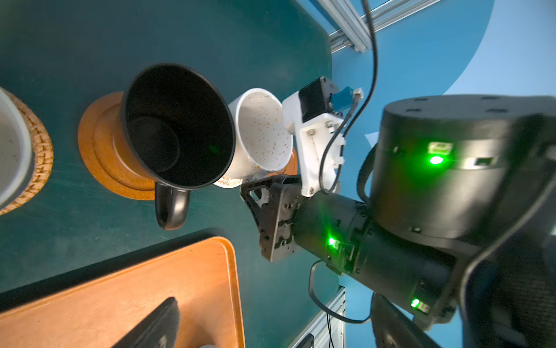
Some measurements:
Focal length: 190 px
Query: What's the range from the camera to point x=116, y=206 (metres)? Answer in a sentence.
Result: Measured from the camera, point x=116, y=206 is 0.206m away.
Query: how much further is point x=124, y=173 than point x=439, y=310 from the cam
Give it in metres. Answer in a sentence.
Result: Subtracting the depth of point x=439, y=310 from that of point x=124, y=173 gives 0.102m.
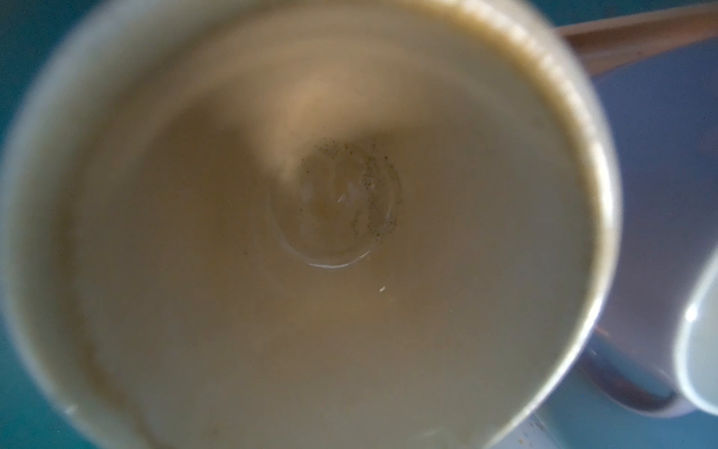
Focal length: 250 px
Query: What's the range from the camera to point x=649, y=30 (metres)? Answer in a sentence.
Result: Measured from the camera, point x=649, y=30 is 0.109m away.
